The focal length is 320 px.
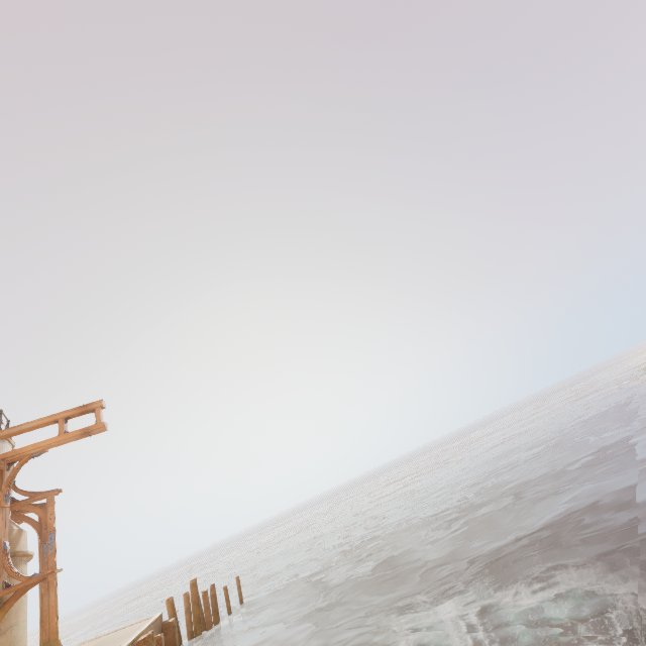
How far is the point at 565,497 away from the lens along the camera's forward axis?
12539mm

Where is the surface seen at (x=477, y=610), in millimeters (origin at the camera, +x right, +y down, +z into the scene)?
(3766, 6981, 7852)

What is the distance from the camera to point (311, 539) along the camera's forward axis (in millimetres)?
35031

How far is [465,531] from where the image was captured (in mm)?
14016

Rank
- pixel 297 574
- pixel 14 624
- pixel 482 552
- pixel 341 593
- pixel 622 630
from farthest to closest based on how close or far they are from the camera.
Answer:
1. pixel 297 574
2. pixel 341 593
3. pixel 482 552
4. pixel 14 624
5. pixel 622 630

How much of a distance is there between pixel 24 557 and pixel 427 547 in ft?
48.1

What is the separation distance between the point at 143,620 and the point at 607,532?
51.3 ft

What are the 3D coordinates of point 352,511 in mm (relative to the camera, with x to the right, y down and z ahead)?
(4062, 25680, 44062)

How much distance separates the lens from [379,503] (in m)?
39.2

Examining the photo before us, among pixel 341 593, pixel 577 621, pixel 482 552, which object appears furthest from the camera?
pixel 341 593

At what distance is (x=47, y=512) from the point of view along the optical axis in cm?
1080

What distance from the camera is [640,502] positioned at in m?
9.40

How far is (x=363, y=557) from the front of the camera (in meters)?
17.5

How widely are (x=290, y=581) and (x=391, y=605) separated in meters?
12.7

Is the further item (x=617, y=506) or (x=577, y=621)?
(x=617, y=506)

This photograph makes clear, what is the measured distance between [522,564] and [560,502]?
4.77m

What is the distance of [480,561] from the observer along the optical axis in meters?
10.4

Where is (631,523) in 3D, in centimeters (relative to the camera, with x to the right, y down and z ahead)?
(811, 527, 850)

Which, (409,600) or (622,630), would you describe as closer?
(622,630)

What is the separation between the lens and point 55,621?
9555 millimetres

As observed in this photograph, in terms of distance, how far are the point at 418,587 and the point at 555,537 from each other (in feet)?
15.0

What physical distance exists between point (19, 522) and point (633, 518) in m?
20.5
